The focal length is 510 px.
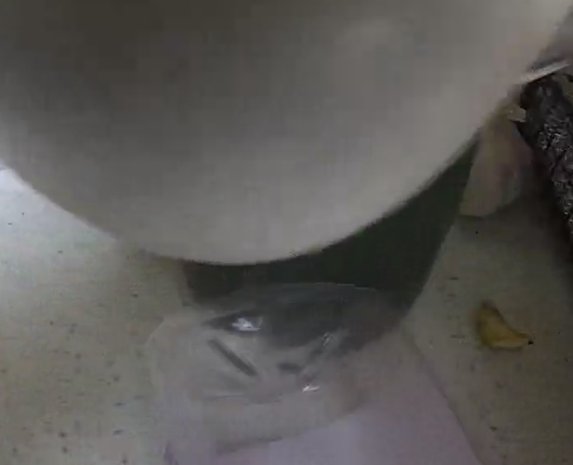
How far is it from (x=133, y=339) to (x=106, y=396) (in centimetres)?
2.2

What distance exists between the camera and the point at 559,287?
167 mm

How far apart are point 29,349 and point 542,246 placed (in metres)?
0.20

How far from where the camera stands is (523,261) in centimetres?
17.6

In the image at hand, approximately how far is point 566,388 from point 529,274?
0.157ft

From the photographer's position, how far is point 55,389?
5.86 inches

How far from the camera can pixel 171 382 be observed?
0.14 meters

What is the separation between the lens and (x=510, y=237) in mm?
185

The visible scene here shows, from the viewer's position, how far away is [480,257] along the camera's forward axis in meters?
0.18

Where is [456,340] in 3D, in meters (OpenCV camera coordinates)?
(0.054, 0.034, 0.152)

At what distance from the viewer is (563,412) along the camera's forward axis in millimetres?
132

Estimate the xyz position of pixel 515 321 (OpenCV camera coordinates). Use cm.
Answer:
(7.7, 2.8, 15.6)

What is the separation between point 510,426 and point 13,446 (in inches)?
6.16

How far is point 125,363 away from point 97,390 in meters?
0.01

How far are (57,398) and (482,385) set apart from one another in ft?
0.45

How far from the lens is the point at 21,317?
17.0 centimetres

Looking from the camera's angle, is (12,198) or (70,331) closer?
(70,331)

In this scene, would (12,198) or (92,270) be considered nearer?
(92,270)

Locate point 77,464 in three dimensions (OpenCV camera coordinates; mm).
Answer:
(-66, 65, 131)

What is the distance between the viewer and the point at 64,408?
144 millimetres
